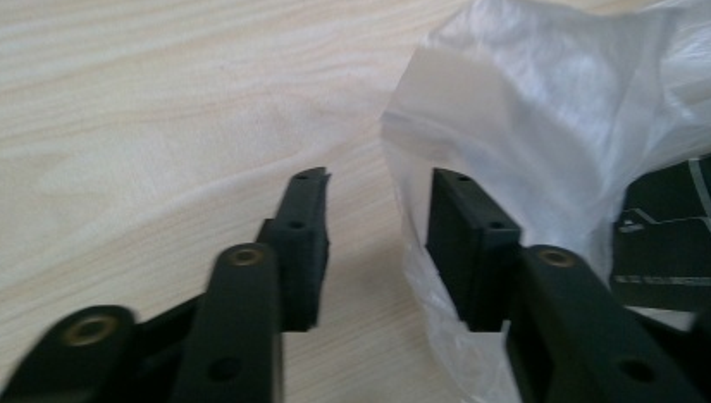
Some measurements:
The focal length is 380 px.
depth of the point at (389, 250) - 0.147 meters
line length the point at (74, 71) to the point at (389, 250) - 0.141 meters
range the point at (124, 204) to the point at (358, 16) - 0.123 meters
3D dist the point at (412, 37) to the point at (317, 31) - 0.042 meters
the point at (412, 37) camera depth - 0.166 meters
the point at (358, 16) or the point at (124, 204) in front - the point at (124, 204)
